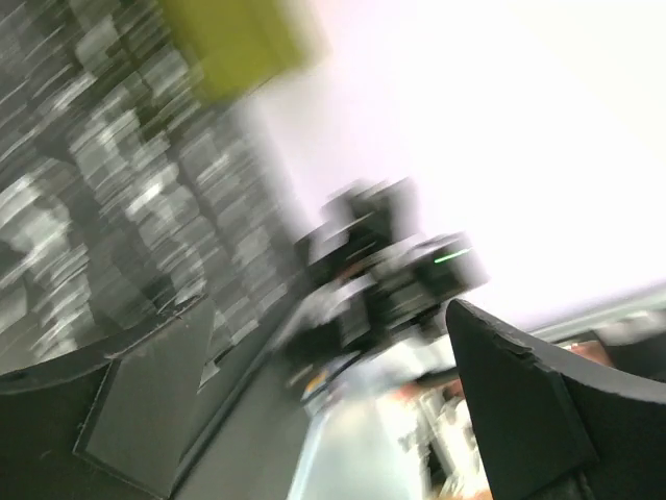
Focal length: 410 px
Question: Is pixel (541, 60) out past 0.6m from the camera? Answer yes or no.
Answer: Yes.

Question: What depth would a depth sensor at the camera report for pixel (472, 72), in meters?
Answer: 0.784m.

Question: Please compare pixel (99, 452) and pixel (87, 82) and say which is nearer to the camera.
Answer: Pixel (99, 452).

